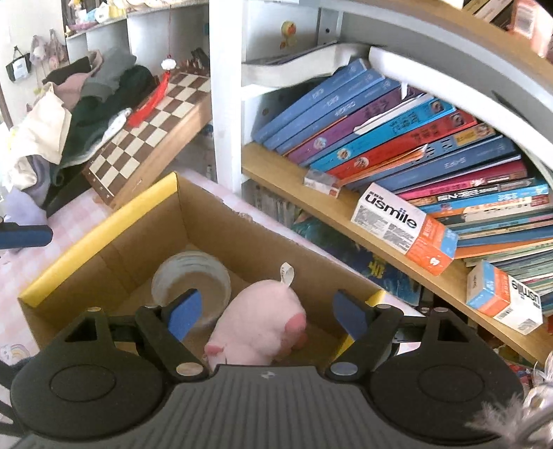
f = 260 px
how much deeper in the frame is pixel (170, 57) than pixel (213, 185)
Measure in millimetres. Return JSON.
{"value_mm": 144}
Relative to the camera, is pixel (258, 201) farther off than pixel (91, 237)? Return JSON.
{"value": true}
Distance between pixel (258, 201) and pixel (91, 237) please
Measure in millimetres. Return JSON.
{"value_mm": 328}
What's the depth of pixel (74, 209) in this frame? Measure in millimetres. Return JSON.
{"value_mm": 368}
Is pixel (310, 331) or is pixel (73, 136) the farther one from the camera? Return JSON.
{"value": "pixel (73, 136)"}
how far is it pixel (73, 136) to pixel (170, 57)
Measure in millimetres. Return JSON.
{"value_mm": 378}
Not the pixel distance, the real one: how far is pixel (213, 185) from pixel (74, 209)? Measure in millimetres. Return JSON.
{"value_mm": 265}
